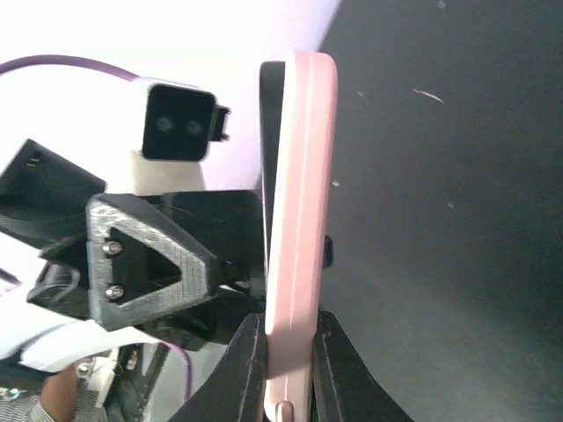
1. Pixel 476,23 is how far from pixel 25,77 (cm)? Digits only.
60.8
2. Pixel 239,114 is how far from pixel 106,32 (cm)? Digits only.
24.8
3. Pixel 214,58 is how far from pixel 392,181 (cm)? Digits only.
43.2
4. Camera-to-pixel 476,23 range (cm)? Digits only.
28.1
